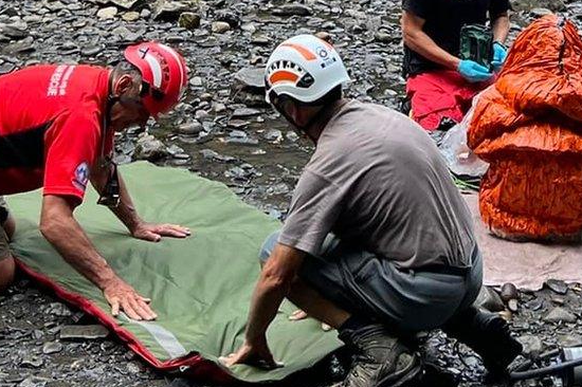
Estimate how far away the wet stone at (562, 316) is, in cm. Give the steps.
Edge pixels: (542, 318), (577, 318)
Physical size ≈ 16.7 cm
Size in pixels = 577 - 542 = 35 px
Focal length ≈ 1080 px
Distance = focal length * physical size / size in pixels = 1080 * 16.7 / 35 = 515.3 cm
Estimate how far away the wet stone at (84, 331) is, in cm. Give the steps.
Edge pixels: (58, 332), (109, 332)
Physical size ≈ 23.0 cm
Size in pixels = 109 - 58 = 51 px
Distance = focal length * physical size / size in pixels = 1080 * 23.0 / 51 = 487.1 cm
